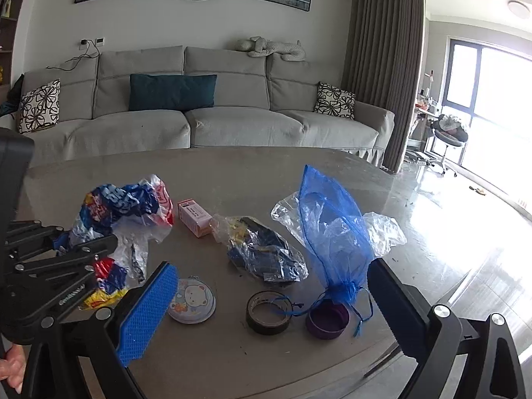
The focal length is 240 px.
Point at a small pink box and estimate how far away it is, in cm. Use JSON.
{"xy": [194, 217], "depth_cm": 34.3}
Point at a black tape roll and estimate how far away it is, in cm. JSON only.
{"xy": [267, 312], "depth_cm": 23.7}
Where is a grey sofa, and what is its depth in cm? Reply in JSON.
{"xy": [196, 124], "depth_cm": 125.5}
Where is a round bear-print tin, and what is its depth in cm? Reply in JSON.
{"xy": [193, 299], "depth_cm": 23.3}
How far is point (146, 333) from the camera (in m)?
0.074
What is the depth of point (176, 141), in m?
1.204
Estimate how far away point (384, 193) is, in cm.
59.6
